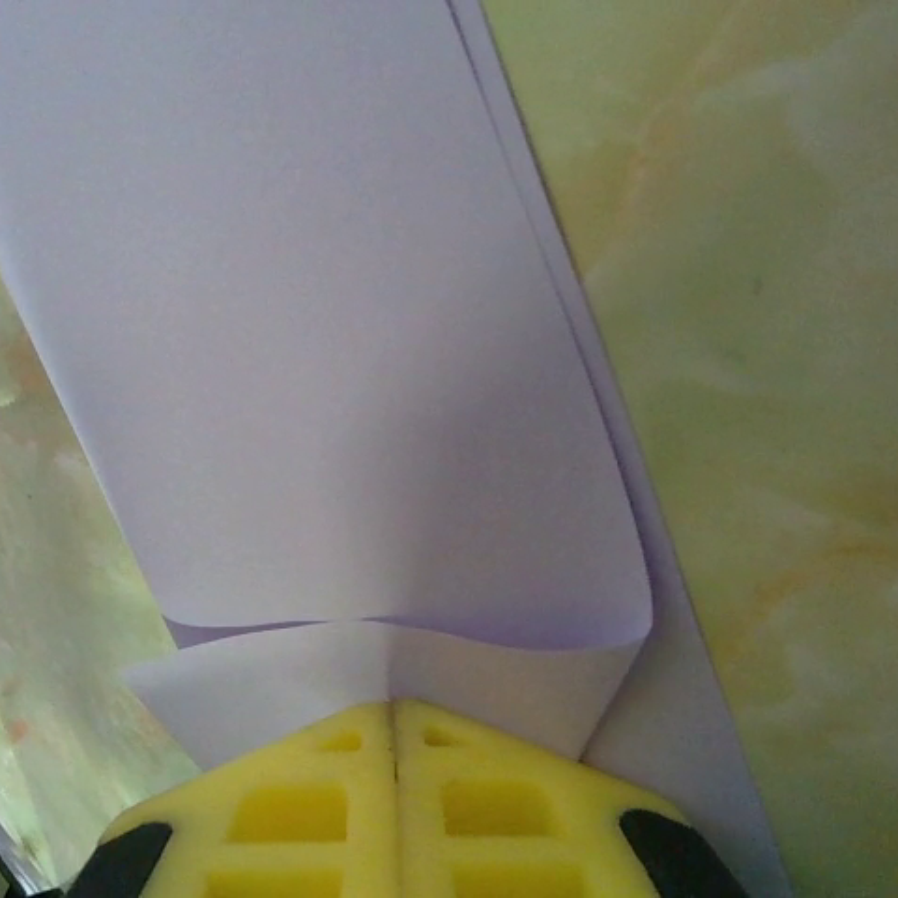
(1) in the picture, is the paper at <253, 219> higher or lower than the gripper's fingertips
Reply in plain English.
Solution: In the picture, the paper at <253, 219> appears higher than the gripper's fingertips.
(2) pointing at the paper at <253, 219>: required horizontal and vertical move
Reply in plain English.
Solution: The alignment correction needed for the paper at <253, 219> in the tool frame is 16 mm left and 62 mm up.
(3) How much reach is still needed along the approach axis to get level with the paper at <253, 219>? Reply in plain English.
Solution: Depth-wise, along the approach, the paper at <253, 219> lies in front of the fingers by 13 mm.
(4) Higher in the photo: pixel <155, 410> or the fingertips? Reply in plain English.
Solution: In the photo, pixel <155, 410> appears higher than the fingertips.
